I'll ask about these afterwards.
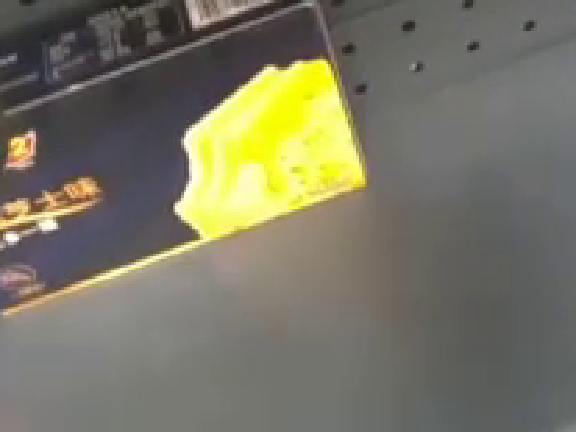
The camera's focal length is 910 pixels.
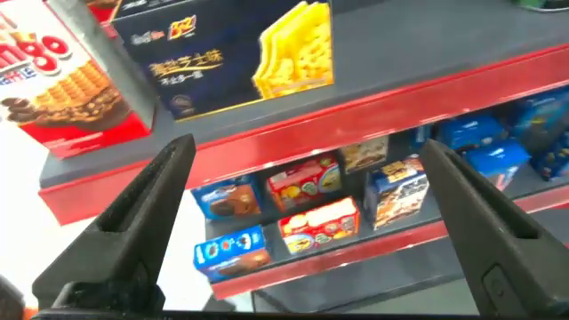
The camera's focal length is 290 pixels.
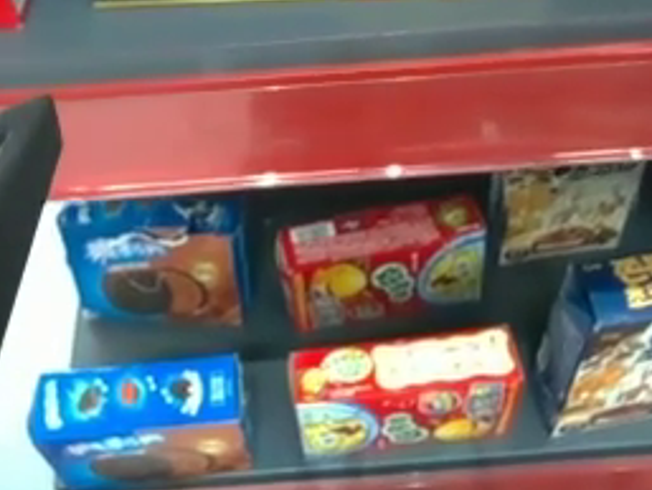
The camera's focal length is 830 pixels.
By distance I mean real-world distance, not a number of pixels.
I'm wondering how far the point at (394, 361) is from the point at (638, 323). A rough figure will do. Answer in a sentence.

The distance of the point at (638, 323) from the point at (394, 361) is about 15 cm.

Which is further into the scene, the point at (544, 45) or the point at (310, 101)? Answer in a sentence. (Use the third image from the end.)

Of the point at (544, 45) and the point at (310, 101), the one farther from the camera is the point at (544, 45).

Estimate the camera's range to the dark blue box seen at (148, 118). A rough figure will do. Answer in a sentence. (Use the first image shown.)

The dark blue box seen at (148, 118) has a depth from the camera of 31 cm.

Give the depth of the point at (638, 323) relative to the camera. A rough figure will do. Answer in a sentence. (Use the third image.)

The point at (638, 323) is at a depth of 50 cm.

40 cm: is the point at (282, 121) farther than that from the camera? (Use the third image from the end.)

Nope.

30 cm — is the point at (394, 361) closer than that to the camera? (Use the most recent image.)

Nope.

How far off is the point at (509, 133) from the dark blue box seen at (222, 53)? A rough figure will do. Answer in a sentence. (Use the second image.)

Measured point to point, the dark blue box seen at (222, 53) and the point at (509, 133) are 61 cm apart.

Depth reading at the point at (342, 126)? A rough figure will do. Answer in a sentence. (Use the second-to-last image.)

From the lens, the point at (342, 126) is about 28 cm away.

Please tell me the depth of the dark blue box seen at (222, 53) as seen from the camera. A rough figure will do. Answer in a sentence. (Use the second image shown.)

The scene depth at the dark blue box seen at (222, 53) is 23 cm.

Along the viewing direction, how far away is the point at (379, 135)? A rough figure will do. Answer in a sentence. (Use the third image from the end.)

The estimated depth of the point at (379, 135) from the camera is 38 cm.

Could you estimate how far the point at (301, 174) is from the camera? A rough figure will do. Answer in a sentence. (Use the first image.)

The estimated depth of the point at (301, 174) from the camera is 35 cm.

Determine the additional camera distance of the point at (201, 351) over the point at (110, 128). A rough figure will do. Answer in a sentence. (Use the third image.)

The additional distance from the camera to the point at (201, 351), beyond the point at (110, 128), is 37 cm.

